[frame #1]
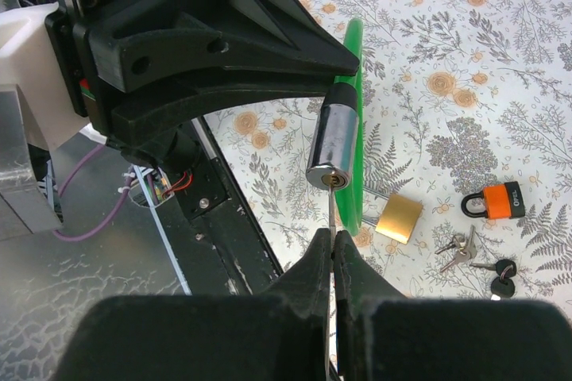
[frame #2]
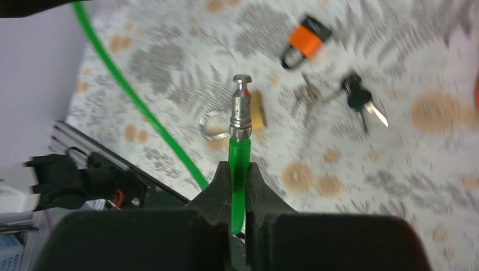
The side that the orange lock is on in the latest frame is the right.
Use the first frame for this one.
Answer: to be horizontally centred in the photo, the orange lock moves left.
